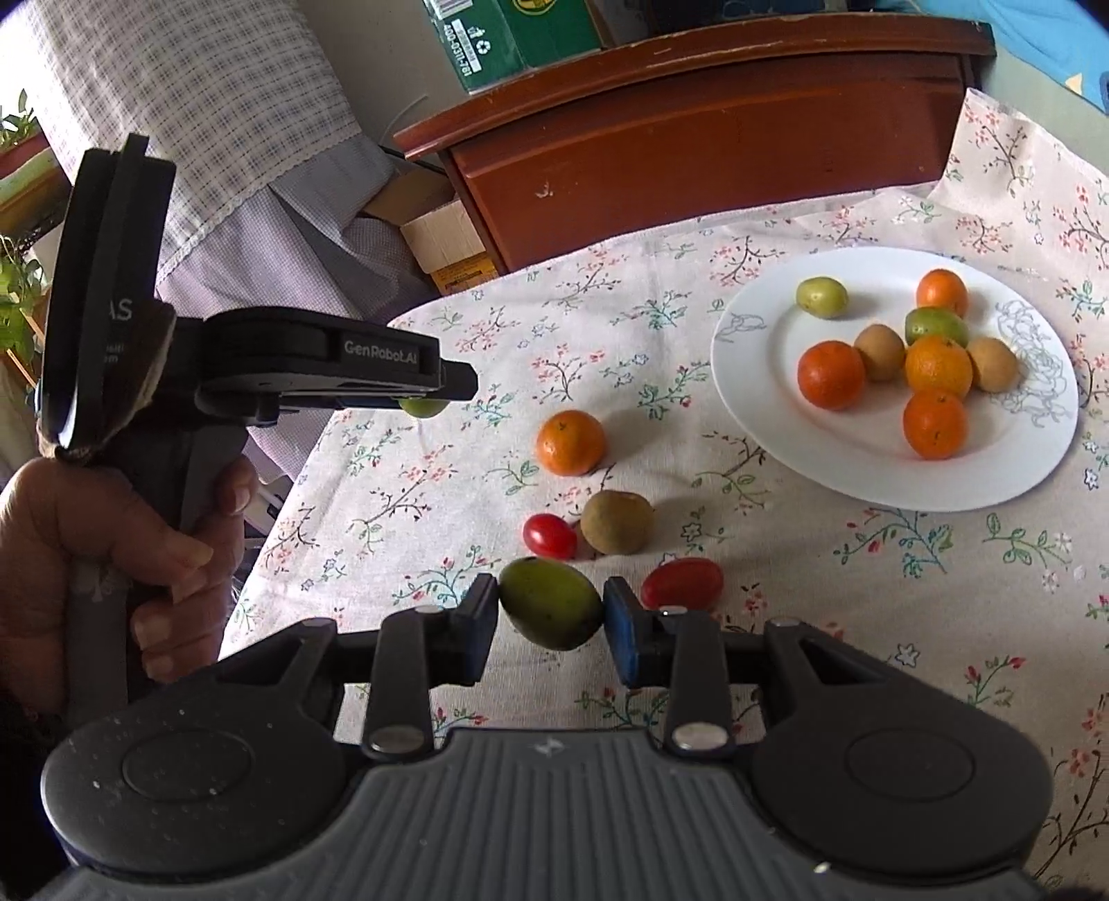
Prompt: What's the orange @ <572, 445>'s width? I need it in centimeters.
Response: About 3.4 centimeters.

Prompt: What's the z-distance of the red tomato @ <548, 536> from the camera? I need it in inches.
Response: About 8.6 inches.

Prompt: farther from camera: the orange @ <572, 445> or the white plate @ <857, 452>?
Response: The orange.

